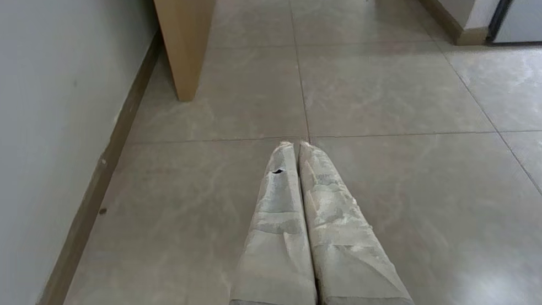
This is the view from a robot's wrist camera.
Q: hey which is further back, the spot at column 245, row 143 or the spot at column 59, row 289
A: spot at column 245, row 143
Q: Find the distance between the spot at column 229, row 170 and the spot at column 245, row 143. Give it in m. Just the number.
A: 0.124
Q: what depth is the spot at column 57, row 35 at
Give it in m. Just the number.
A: 0.821
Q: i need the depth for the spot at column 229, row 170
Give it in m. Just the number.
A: 1.057
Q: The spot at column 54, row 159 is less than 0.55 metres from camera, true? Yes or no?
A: No
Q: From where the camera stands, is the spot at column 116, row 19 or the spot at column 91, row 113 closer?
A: spot at column 91, row 113
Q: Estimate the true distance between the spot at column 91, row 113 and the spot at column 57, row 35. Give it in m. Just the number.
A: 0.220
